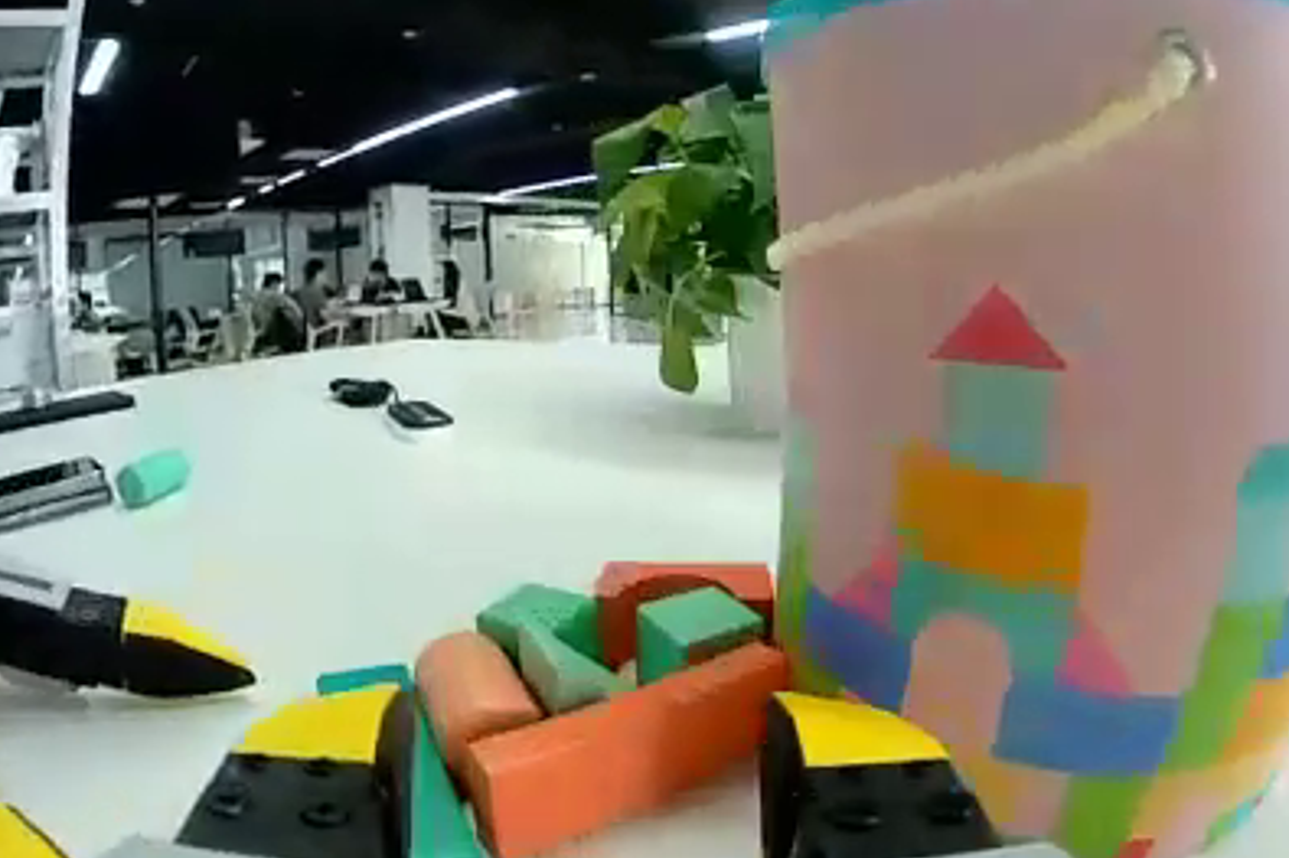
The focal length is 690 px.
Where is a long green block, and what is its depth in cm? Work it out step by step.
Location: (690, 624)
Edges: (636, 648), (738, 604)
Apparent span = sqrt((738 - 636)^2 + (648 - 604)^2) = 111 px
True span ≈ 3.3 cm
Depth = focal length * true span / apparent span = 690 * 3.3 / 111 = 20.5 cm
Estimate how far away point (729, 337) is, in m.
0.532
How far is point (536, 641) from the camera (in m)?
0.184
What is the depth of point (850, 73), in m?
0.125
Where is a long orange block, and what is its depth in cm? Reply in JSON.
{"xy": [582, 771], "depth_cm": 14.0}
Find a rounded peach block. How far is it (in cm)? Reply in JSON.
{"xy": [474, 689], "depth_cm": 16.4}
